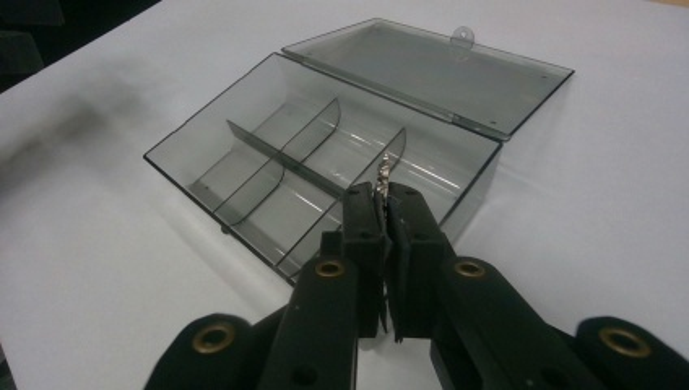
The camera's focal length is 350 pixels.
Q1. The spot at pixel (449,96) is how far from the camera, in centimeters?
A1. 26.8

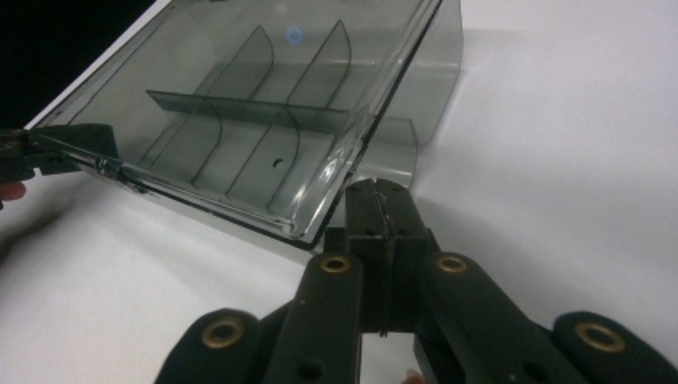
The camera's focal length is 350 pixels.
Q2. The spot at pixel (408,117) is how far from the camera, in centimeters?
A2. 14.1

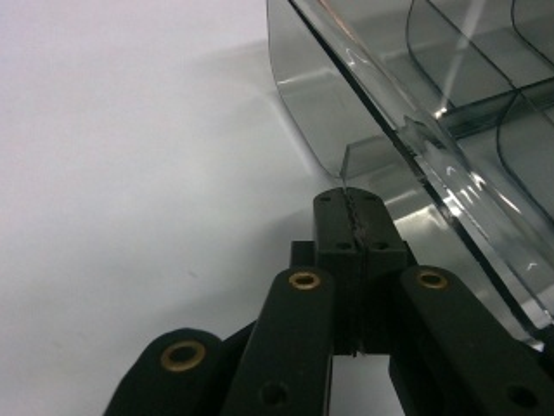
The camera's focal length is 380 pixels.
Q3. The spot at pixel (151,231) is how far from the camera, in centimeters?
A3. 11.9

